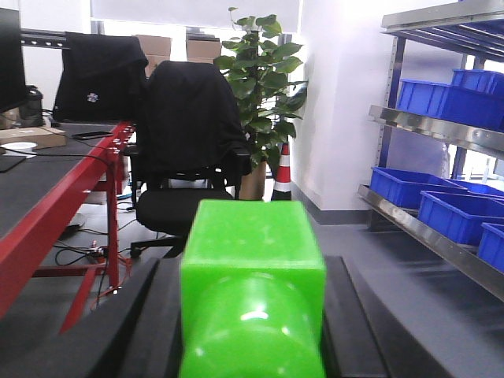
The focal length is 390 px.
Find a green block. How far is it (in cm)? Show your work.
Position in the image: (252, 252)
Edge pixels: (180, 288), (324, 290)
Size in pixels = √((324 − 180)² + (290 − 288)²) = 144 px
True size ≈ 3.1 cm
Depth = focal length × true size ÷ size in pixels = 390 × 3.1 ÷ 144 = 8.4 cm
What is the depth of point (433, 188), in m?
2.298
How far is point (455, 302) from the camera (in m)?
1.952
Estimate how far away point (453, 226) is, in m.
1.899
